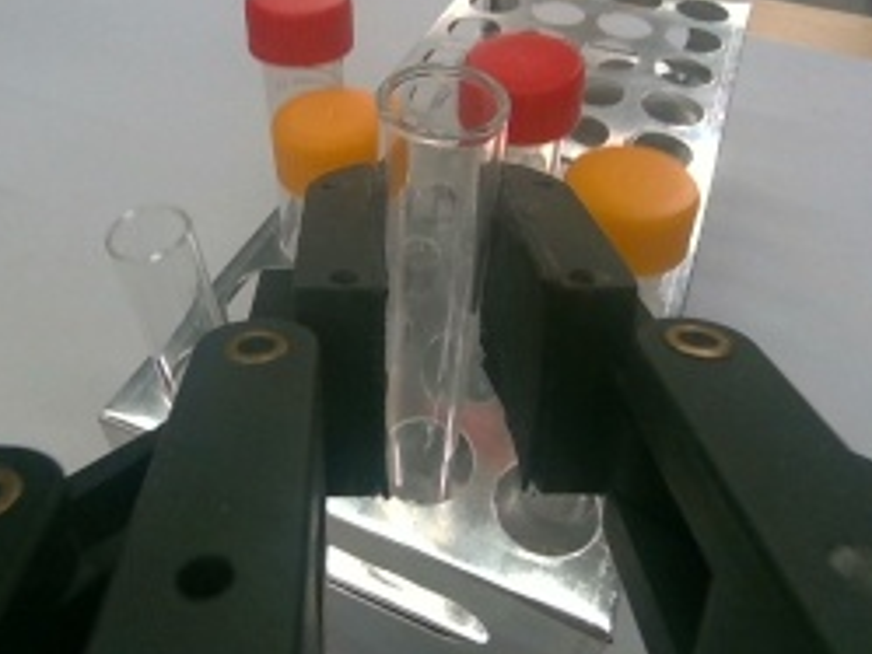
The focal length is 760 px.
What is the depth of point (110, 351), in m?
0.25
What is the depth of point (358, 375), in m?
0.08
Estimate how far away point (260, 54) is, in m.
0.15
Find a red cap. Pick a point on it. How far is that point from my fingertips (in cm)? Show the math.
Where the fingertips would meet: pixel (437, 281), depth ~ 11.2 cm
Red cap: pixel (299, 5), depth ~ 14.5 cm
Ahead = object depth - fingertip depth = 14.5 - 11.2 = 3.3 cm
Right of the fingertips ~ -2.4 cm
Down from the fingertips ~ -5.1 cm
Total distance = sqrt(ahead**2 + right**2 + down**2) = sqrt(3.3**2 + (-2.4)**2 + (-5.1)**2) = 6.5 cm
